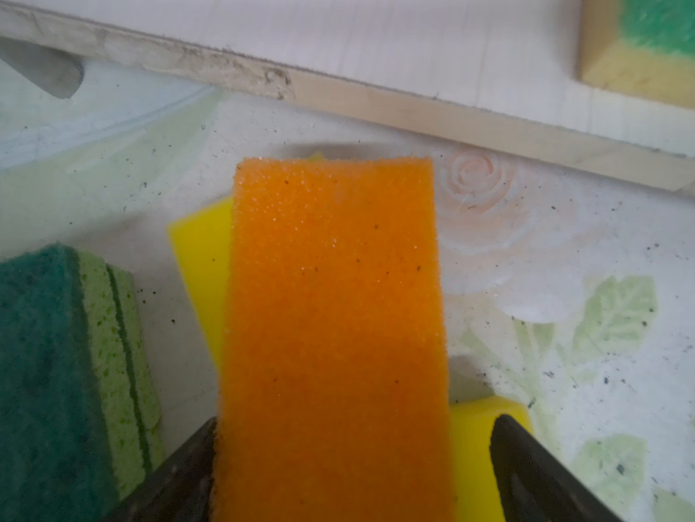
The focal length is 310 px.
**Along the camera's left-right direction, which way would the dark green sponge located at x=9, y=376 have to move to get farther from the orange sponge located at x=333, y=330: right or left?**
left

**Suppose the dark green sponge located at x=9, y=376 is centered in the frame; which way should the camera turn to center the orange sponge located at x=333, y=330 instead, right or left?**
right

